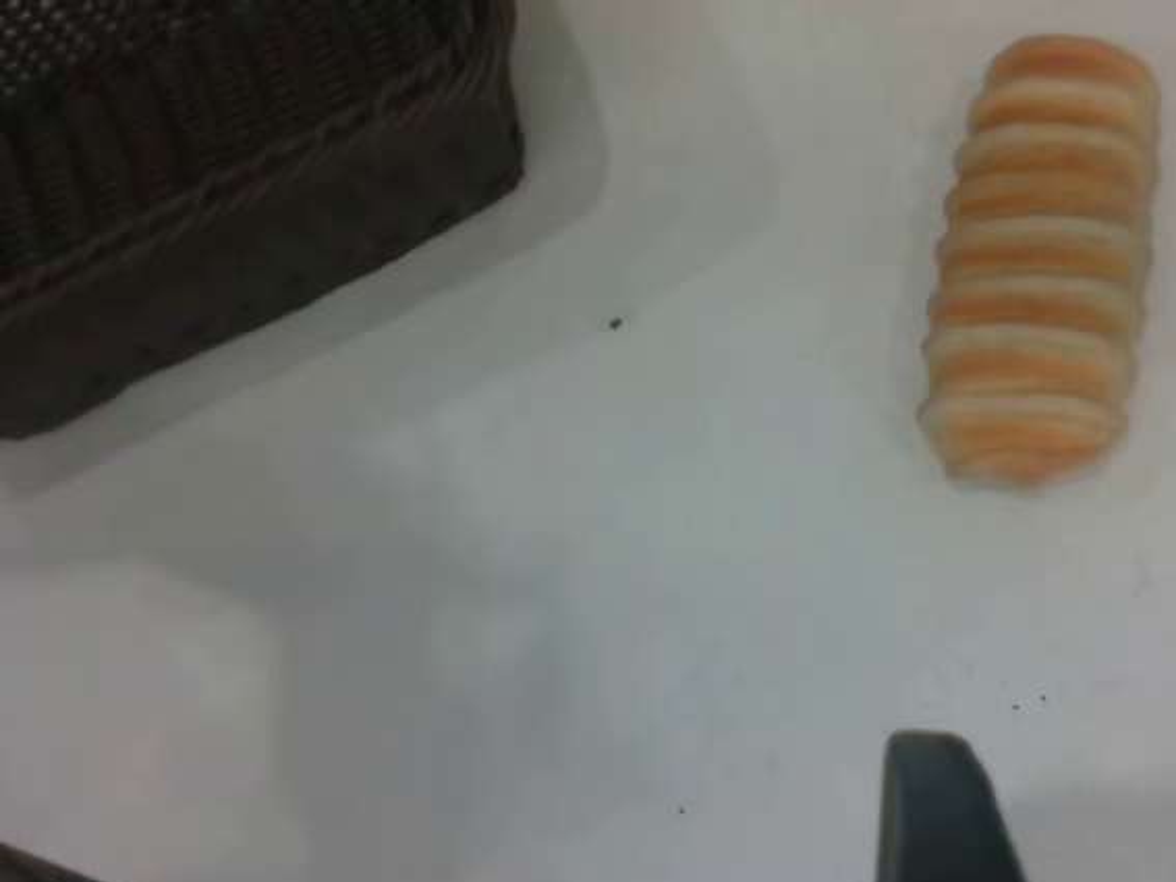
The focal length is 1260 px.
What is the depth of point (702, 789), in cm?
41.4
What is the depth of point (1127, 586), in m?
0.397
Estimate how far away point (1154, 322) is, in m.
0.415
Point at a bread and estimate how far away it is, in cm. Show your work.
Location: (1044, 260)
Endpoints: (938, 248), (1148, 274)
Size in pixels = √((1148 - 938)² + (274 - 248)²) = 212 px
Physical size ≈ 6.4 cm
Depth = focal length × physical size / size in pixels = 1260 × 6.4 / 212 = 38.0 cm
